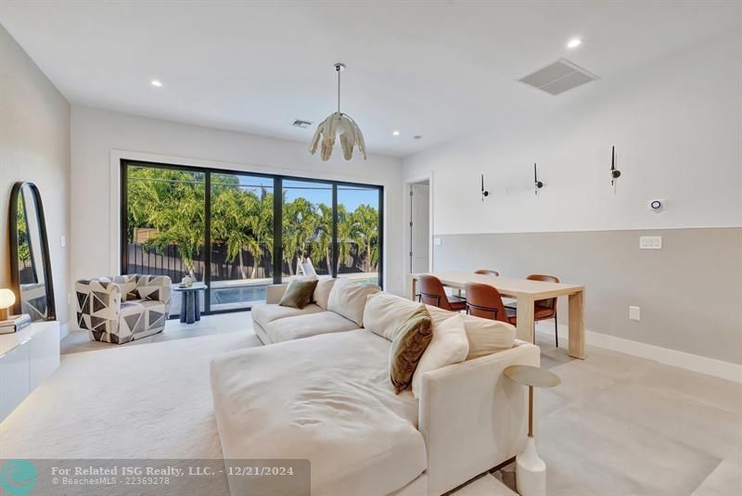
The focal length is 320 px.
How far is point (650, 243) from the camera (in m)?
3.188
